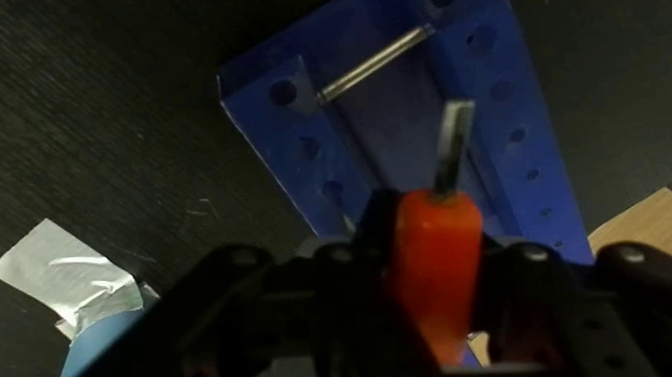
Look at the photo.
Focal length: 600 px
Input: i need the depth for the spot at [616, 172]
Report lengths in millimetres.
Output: 348mm
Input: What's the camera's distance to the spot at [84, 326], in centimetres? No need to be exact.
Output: 33cm
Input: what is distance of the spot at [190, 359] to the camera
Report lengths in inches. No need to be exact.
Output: 4in
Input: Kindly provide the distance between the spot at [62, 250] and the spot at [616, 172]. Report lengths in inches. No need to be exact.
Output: 12in
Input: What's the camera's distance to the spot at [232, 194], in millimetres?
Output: 319mm
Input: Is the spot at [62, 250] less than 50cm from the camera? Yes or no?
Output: yes
